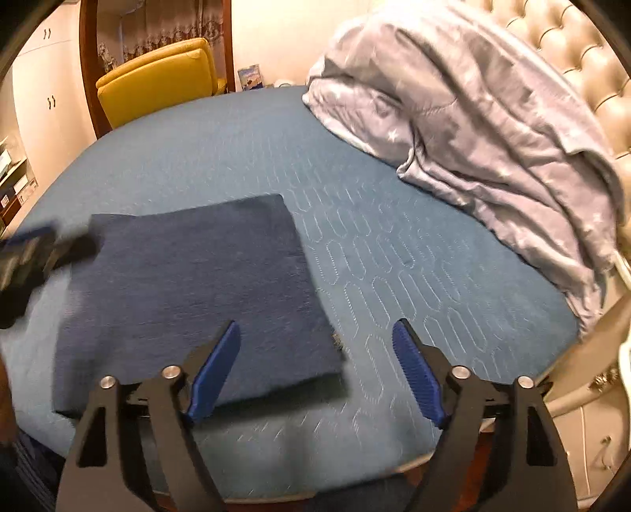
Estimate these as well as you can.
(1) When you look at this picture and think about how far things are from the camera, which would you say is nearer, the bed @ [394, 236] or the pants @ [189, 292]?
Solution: The pants
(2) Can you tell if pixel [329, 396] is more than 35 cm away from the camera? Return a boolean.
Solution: False
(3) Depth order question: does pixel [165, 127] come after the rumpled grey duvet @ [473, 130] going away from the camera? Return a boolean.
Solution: True
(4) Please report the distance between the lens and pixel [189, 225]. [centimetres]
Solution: About 29.9 cm
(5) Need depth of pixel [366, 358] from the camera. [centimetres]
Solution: About 21.4 cm
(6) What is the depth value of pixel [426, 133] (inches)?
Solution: About 14.5 in
